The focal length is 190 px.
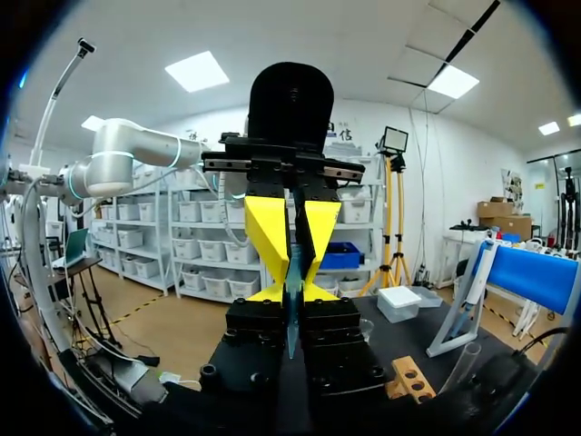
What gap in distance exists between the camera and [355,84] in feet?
6.28

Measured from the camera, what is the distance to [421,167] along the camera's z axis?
2.19 meters

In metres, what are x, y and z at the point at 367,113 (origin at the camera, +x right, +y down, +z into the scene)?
(1.001, -1.345, 2.254)

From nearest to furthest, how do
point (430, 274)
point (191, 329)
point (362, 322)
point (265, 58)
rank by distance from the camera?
point (362, 322)
point (191, 329)
point (265, 58)
point (430, 274)

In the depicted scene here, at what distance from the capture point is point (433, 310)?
0.44 metres

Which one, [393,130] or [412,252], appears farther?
[412,252]

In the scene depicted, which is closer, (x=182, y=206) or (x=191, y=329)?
(x=191, y=329)

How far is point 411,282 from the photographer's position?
2166mm

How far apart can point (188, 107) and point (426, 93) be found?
339.6 cm

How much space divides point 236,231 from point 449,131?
360.5 cm

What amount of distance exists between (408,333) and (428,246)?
2.39 metres

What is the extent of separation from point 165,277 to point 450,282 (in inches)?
154.52

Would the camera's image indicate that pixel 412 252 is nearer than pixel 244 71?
No

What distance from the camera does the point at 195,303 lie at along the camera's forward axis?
6.080 feet

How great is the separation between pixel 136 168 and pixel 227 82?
2125mm

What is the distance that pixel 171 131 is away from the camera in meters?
2.50

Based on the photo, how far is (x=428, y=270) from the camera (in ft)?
7.08

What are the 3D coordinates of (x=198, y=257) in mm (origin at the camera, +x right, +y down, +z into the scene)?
(-1113, 527, 1985)

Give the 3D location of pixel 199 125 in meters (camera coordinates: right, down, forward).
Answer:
(-1.448, -1.313, 2.454)

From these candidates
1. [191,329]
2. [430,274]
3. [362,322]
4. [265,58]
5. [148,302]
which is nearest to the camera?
[362,322]

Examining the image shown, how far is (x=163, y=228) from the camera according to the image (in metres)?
2.38

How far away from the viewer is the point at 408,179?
2208mm

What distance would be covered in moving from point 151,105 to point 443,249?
4751mm
